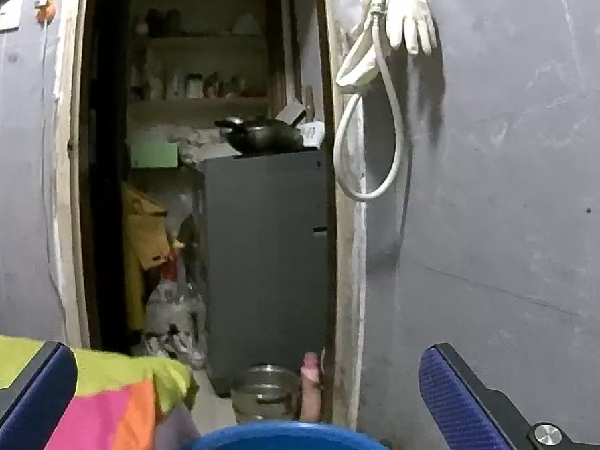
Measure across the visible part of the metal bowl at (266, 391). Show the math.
Physical size ≈ 21.6 cm
Edges: (231, 395), (300, 390)
Apparent size = √((300 − 231)² + (395 − 390)²) = 69 px
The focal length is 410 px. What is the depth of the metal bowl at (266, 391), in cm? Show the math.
Depth = focal length × physical size ÷ apparent size = 410 × 21.6 ÷ 69 = 128.3 cm
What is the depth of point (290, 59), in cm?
212.8
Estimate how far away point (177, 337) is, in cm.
174.2
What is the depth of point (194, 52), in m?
2.22
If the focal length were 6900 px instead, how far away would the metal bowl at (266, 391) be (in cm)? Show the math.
Depth = focal length × physical size ÷ apparent size = 6900 × 21.6 ÷ 69 = 2160.0 cm
